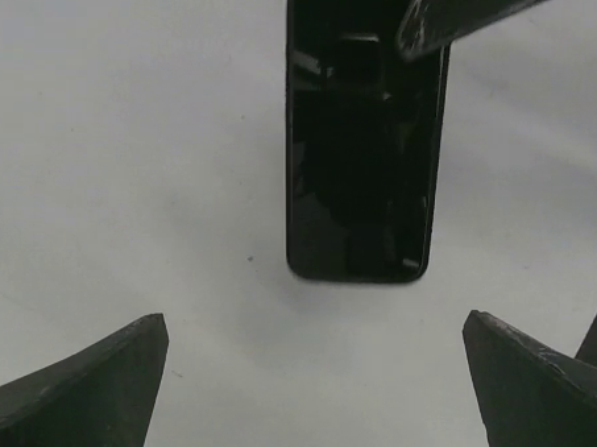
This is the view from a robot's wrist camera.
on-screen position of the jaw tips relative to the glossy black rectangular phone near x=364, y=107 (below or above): below
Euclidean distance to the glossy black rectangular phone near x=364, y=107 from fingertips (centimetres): 13.6
